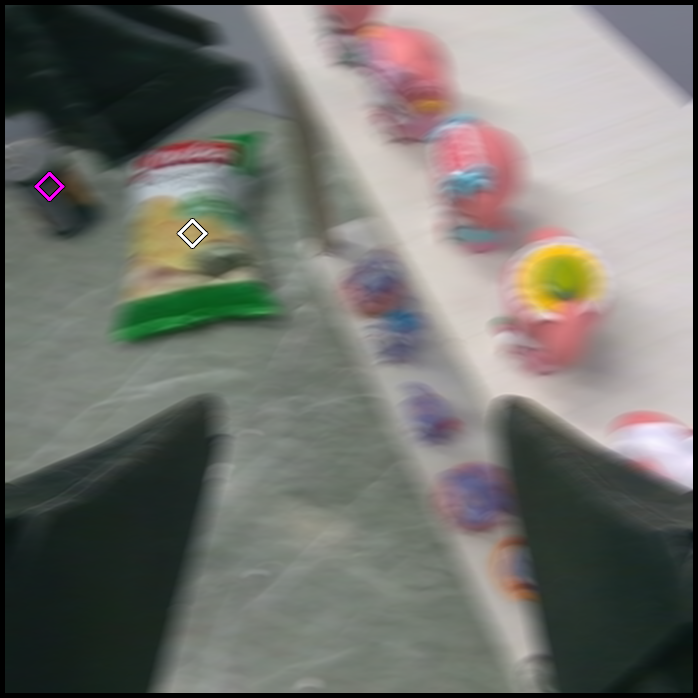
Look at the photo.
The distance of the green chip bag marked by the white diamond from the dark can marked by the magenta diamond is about twenty centimetres.
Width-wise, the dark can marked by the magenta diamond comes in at seven centimetres.
